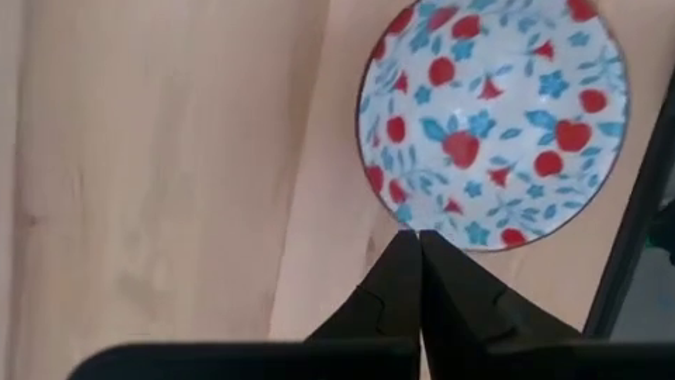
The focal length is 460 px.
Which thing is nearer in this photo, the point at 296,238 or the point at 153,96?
the point at 153,96

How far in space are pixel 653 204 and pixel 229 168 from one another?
24.7 cm

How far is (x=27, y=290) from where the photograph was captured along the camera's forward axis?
258 mm

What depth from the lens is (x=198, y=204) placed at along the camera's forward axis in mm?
248

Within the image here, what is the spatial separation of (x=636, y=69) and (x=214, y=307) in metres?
0.271

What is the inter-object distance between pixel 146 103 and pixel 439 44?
0.147m

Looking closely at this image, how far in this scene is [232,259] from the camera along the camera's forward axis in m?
0.258

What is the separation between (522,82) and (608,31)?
5.0cm

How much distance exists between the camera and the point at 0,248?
0.251 meters

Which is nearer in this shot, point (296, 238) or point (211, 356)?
point (211, 356)

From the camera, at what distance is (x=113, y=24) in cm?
22.3

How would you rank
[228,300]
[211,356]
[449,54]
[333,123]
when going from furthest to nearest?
1. [228,300]
2. [333,123]
3. [449,54]
4. [211,356]

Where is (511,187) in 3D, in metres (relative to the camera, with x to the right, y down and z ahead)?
(0.088, -0.001, 0.224)

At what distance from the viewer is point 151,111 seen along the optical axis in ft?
0.769

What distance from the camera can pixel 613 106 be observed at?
190mm

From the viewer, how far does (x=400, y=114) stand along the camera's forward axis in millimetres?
221

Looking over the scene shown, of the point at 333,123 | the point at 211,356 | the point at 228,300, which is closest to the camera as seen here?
the point at 211,356

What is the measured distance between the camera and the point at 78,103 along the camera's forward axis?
0.232 metres

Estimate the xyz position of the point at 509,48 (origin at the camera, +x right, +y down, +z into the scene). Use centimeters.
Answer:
(8.5, -7.0, 21.5)

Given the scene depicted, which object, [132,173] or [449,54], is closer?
[449,54]

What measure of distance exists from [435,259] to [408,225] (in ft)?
0.366

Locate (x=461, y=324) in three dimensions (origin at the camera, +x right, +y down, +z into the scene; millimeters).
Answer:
(19, 20, 67)

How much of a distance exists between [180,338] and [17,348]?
8.6cm
